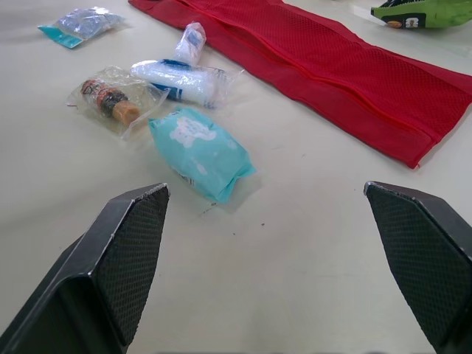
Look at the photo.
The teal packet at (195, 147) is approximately 4.9 cm in width.
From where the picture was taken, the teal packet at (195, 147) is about 20.8 cm away.
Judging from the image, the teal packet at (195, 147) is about 7.5 cm long.
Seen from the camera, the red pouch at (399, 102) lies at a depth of 29.5 cm.
